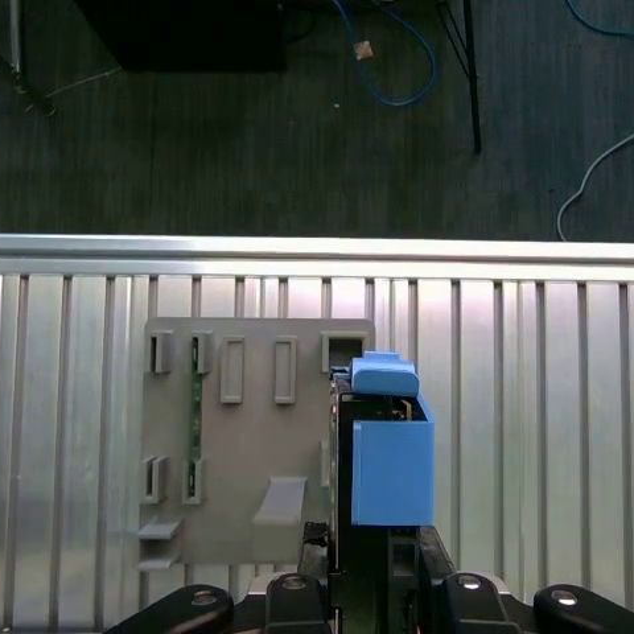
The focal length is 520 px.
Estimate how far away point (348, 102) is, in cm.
133.4
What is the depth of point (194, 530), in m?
0.454
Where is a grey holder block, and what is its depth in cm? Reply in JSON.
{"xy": [276, 542], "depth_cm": 32.3}
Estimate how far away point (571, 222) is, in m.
1.337
